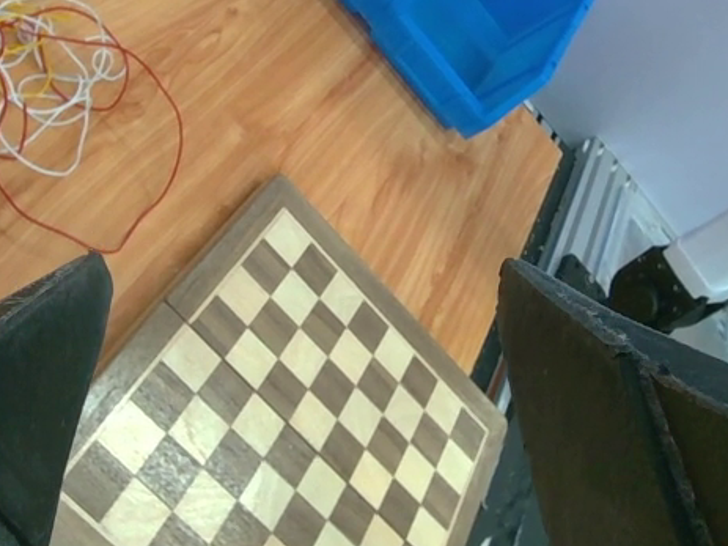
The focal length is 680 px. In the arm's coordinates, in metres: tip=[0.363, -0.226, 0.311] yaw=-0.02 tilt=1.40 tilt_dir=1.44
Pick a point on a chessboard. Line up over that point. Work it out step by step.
Chessboard: at (291, 430)
Where the gripper would land: (14, 430)
Gap right in the picture ≈ 0.169 m
Gap up in the picture ≈ 0.012 m
Picture right, in the arm's axes = (cos(yaw), sin(yaw)) = (cos(-0.02), sin(-0.02)) = (1.000, -0.020)
Picture up, in the arm's axes = (-sin(yaw), cos(yaw)) = (0.020, 1.000)
Move = gap right × picture right + gap up × picture up = 0.169 × (1.000, -0.020) + 0.012 × (0.020, 1.000) = (0.169, 0.009) m
New position = tip + move = (0.363, -0.226) + (0.169, 0.009) = (0.532, -0.217) m
Distance to move = √(0.169² + 0.009²) = 0.169 m
Lined up to begin with (within 0.02 m)? 0.169 ≥ 0.02, so no
